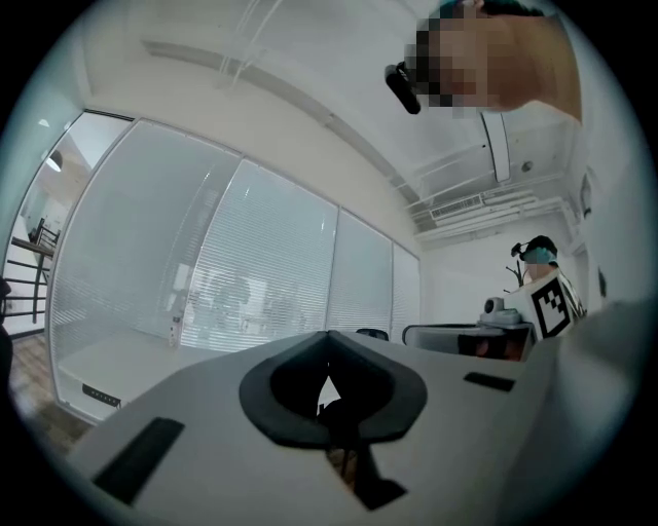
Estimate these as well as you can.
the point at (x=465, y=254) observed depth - 8.9 feet
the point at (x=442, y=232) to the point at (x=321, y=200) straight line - 9.3 feet
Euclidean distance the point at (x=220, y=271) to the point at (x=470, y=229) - 13.3 feet
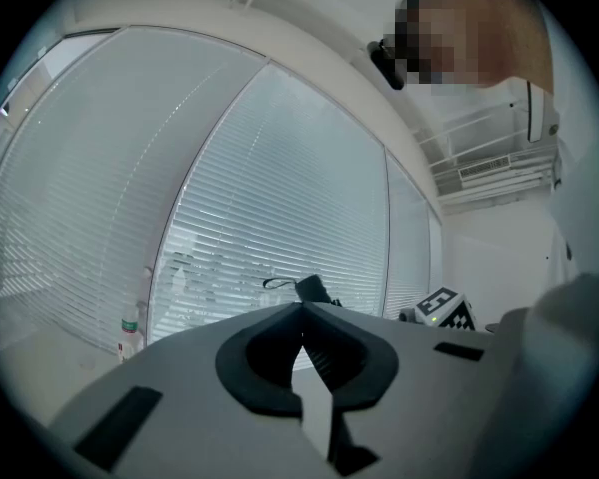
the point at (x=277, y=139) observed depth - 1.9 feet
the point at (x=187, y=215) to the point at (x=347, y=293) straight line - 2.4 feet
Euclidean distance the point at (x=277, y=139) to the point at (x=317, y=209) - 1.2 feet
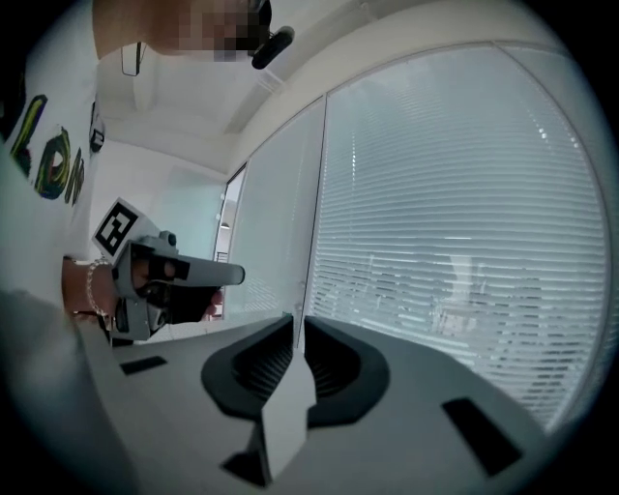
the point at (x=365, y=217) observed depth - 1.7 feet
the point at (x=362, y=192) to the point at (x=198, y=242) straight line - 7.7 feet
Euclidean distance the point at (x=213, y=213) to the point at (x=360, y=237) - 7.6 feet
